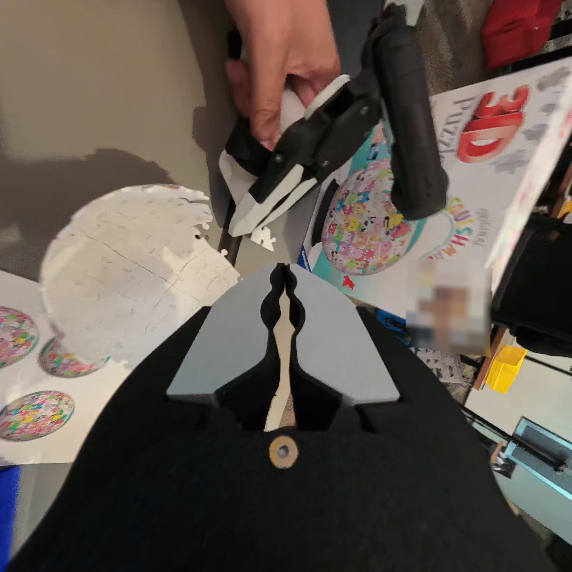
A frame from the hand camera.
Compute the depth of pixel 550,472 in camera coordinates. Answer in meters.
1.014m
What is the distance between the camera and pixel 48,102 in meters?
0.150m
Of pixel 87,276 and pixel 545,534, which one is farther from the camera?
pixel 545,534
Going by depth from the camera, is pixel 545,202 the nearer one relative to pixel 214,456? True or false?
false
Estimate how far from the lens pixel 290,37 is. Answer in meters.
0.145m
